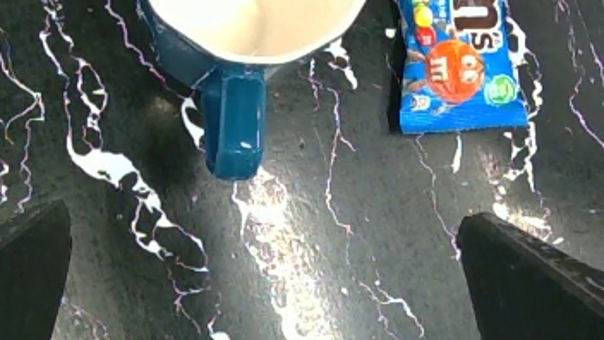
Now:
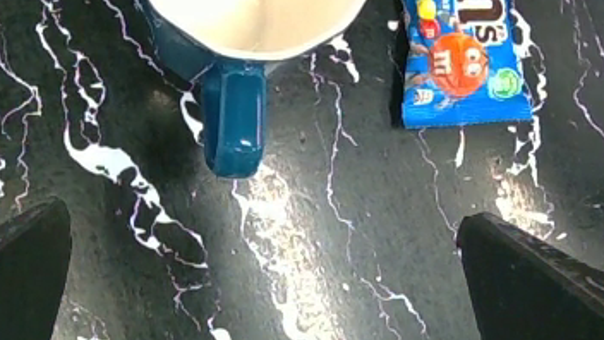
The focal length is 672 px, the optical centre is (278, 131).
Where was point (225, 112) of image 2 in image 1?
[226, 115]
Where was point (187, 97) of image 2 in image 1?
[188, 103]
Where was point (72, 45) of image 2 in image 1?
[75, 52]
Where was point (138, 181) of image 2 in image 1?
[139, 186]
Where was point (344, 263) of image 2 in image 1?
[342, 267]
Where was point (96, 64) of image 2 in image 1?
[99, 71]
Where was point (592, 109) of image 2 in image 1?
[588, 115]
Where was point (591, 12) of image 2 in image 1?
[585, 20]
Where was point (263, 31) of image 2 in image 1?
[262, 37]
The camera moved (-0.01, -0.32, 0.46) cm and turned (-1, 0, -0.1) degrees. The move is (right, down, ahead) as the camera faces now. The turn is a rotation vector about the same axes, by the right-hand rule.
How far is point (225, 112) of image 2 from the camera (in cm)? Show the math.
Same point in image 1: (226, 115)
Lens distortion: small
Corrected for the turn = (226, 115) rotated by (1, 0, 0.1) degrees = (226, 103)
Disparity in y = 103 − 112 = -9 px, too small to triangulate
Depth ≈ 21.9 cm
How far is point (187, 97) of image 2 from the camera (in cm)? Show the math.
Same point in image 1: (188, 103)
Lens distortion: small
Corrected for the turn = (188, 103) rotated by (1, 0, 0.1) degrees = (188, 91)
Disparity in y = 91 − 97 = -6 px, too small to triangulate
Depth ≈ 31.6 cm
